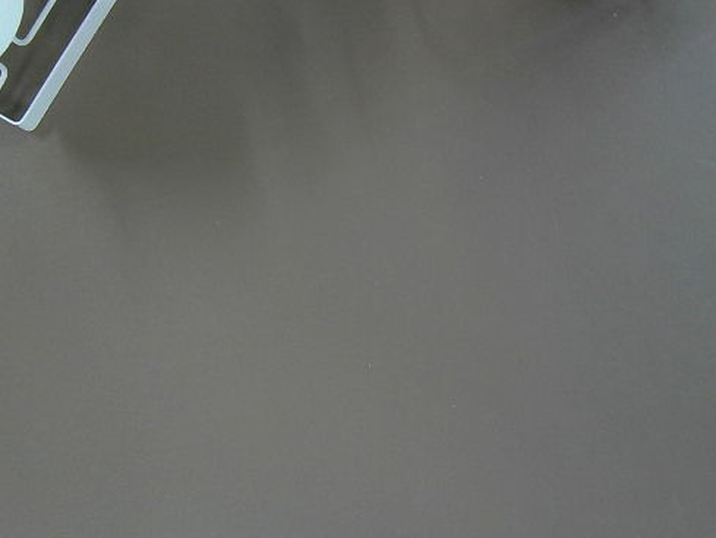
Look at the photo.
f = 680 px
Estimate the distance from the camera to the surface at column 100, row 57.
About 418 mm.

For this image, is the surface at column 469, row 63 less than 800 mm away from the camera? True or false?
True.

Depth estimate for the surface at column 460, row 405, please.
About 382 mm.

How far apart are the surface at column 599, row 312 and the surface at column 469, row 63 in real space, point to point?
About 163 mm.

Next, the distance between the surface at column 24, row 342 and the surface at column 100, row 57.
About 176 mm.

